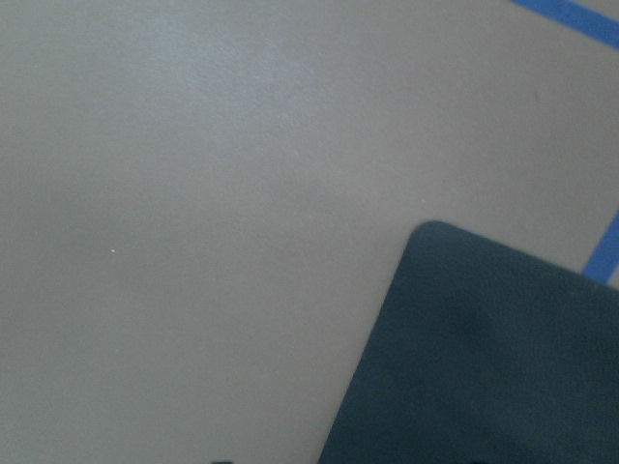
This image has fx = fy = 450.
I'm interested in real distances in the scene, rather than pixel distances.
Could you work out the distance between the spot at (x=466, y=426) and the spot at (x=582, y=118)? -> 14.4 centimetres
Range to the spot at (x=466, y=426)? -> 19.3 centimetres
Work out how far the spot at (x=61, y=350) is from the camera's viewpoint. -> 22.4 centimetres
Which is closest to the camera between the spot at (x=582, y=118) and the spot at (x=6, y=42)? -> the spot at (x=582, y=118)
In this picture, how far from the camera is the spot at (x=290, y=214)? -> 21.1 centimetres
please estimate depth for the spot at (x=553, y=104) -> 19.7 centimetres
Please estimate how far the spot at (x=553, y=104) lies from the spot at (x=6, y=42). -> 27.6 centimetres
